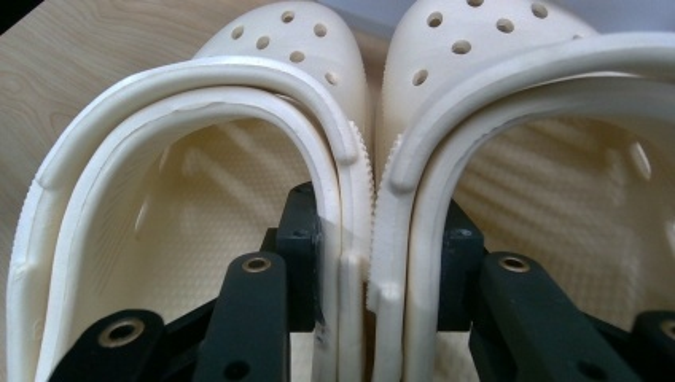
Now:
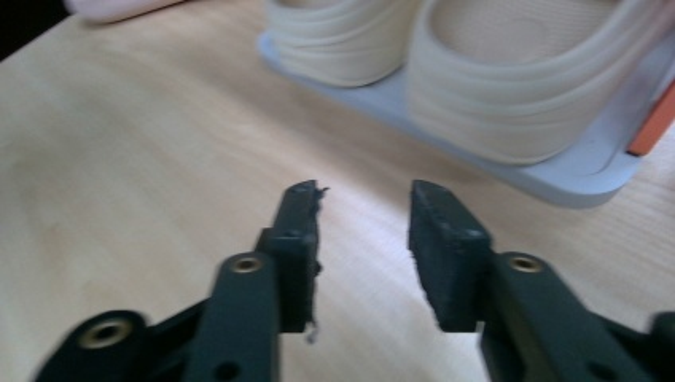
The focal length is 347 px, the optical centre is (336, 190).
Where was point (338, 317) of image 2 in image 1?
hidden
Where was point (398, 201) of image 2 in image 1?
hidden
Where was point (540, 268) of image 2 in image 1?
on the gripper
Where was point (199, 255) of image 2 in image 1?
hidden
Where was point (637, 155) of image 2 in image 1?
out of view
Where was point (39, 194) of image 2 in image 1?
hidden
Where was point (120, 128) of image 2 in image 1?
hidden
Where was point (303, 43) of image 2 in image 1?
out of view
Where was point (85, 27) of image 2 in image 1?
out of view
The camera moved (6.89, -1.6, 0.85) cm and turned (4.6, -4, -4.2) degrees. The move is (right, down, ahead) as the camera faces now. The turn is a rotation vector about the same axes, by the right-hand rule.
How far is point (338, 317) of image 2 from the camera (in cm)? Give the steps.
Match in image 1: hidden, so can't triangulate
Estimated depth ≈ 15.3 cm
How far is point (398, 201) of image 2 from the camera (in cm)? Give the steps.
Match in image 1: hidden, so can't triangulate
Estimated depth ≈ 17.6 cm
